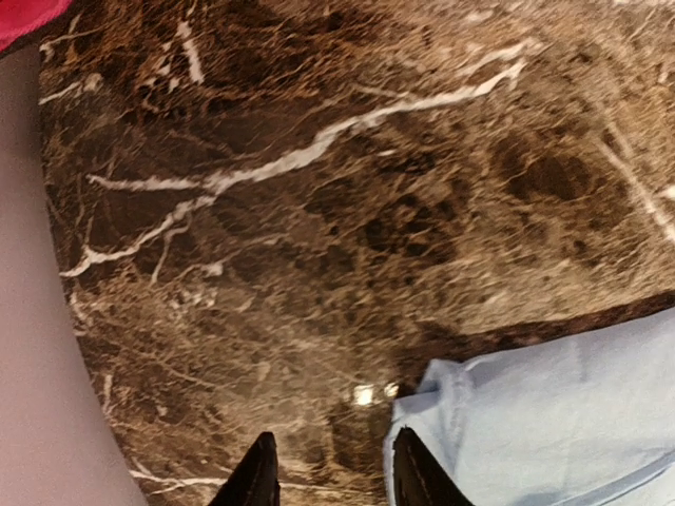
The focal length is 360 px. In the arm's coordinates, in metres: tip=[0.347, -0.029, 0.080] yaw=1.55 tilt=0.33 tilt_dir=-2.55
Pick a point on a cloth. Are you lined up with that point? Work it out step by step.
Cloth: pixel (563, 422)
Going straight down, the gripper lands at: (364, 352)
Offset right in the picture ~ 0.095 m
Offset up in the picture ~ -0.029 m
Picture right, in the arm's axes = (cos(yaw), sin(yaw)) = (cos(1.55), sin(1.55)) = (0.021, 1.000)
Picture up, in the arm's axes = (-sin(yaw), cos(yaw)) = (-1.000, 0.021)
Move = offset right * picture right + offset up * picture up = 0.095 * (0.021, 1.000) + (-0.029) * (-1.000, 0.021) = (0.031, 0.094) m
Target = tip + move = (0.347, -0.029) + (0.031, 0.094) = (0.378, 0.065) m
Length of the move = sqrt(0.031**2 + 0.094**2) = 0.099 m
Lined up (within 0.02 m)? 0.099 >= 0.02, so no
